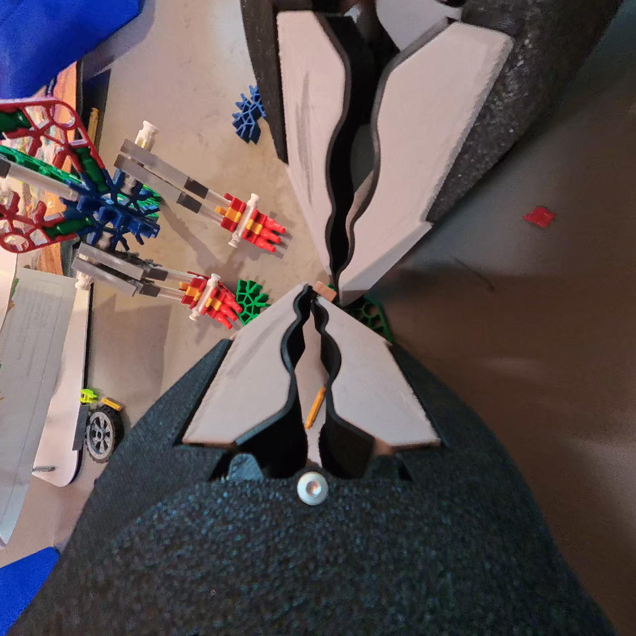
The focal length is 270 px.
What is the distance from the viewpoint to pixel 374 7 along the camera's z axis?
83 millimetres

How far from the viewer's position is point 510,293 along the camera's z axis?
0.385 ft

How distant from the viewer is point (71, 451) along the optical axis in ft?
0.80

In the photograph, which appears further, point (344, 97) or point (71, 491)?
point (71, 491)

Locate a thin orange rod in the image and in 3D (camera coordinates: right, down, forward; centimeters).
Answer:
(315, 407), at (-0.2, 5.0, 14.8)

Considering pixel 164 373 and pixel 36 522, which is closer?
pixel 164 373

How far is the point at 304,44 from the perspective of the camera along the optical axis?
76 mm

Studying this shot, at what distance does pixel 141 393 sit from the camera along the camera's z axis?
0.708 feet

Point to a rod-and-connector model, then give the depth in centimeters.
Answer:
[110, 213], 11.7 centimeters

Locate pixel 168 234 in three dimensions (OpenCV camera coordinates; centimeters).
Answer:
(-12.0, -6.7, 21.5)

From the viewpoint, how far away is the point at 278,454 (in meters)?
0.07

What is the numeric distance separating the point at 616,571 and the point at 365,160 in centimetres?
18.8

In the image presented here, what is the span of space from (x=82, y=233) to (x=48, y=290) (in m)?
0.13

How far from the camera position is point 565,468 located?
10.5 cm

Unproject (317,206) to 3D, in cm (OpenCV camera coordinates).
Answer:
(0.0, -4.5, 10.8)

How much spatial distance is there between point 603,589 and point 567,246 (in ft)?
0.43

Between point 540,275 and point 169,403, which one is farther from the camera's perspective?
point 540,275

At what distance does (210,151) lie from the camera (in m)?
0.20

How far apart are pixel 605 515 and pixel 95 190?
0.800 ft

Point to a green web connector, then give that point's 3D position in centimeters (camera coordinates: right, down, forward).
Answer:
[370, 315], at (2.8, -0.2, 14.2)
